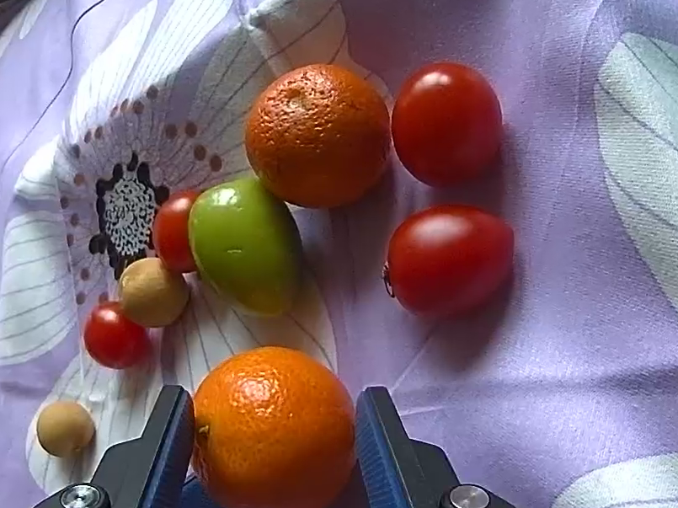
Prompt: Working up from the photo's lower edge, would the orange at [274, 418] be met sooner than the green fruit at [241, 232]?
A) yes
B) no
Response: A) yes

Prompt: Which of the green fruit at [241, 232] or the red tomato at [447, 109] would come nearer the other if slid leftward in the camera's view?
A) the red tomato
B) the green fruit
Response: A) the red tomato

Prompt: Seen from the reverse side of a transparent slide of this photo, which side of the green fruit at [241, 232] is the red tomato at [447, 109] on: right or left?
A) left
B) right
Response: A) left

